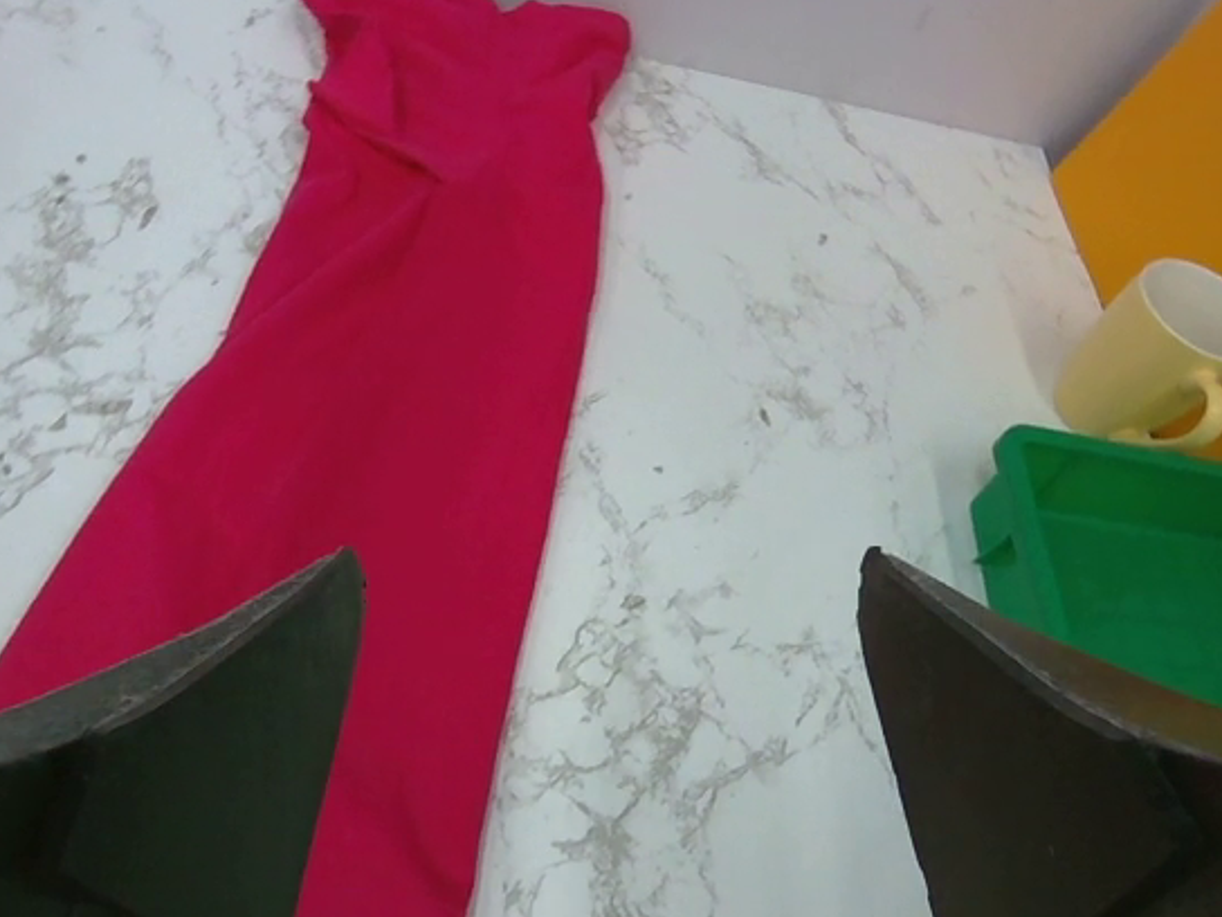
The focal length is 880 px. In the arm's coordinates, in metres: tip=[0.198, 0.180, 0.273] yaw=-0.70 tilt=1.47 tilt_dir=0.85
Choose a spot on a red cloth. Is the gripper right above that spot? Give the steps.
Red cloth: at (380, 405)
Spot straight below the gripper: (504, 861)
Gap right in the image ≈ -0.079 m
Gap up in the image ≈ 0.217 m
Image right, in the arm's axes = (cos(yaw), sin(yaw)) = (cos(-0.70), sin(-0.70)) = (0.765, -0.644)
Image up, in the arm's axes = (-sin(yaw), cos(yaw)) = (0.644, 0.765)
Move = gap right * image right + gap up * image up = -0.079 * (0.765, -0.644) + 0.217 * (0.644, 0.765) = (0.079, 0.217) m
Target = tip + move = (0.198, 0.180) + (0.079, 0.217) = (0.277, 0.397) m
Length of the move = sqrt(0.079^2 + 0.217^2) = 0.231 m
Lined up (within 0.02 m)? 0.231 >= 0.02, so no
